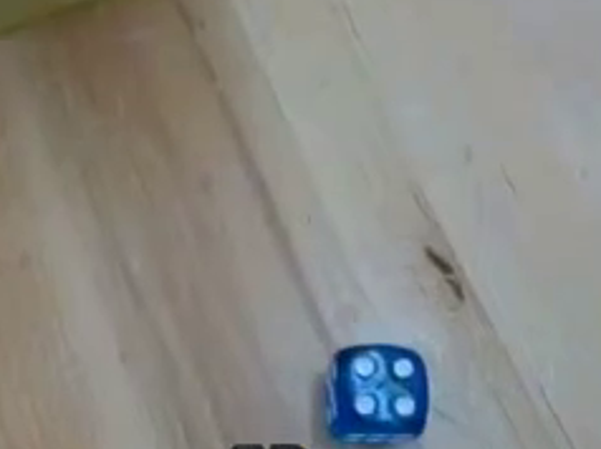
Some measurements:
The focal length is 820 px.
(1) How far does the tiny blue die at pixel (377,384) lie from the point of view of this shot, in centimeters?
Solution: 12.7
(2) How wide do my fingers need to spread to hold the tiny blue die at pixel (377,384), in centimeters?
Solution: 1.5
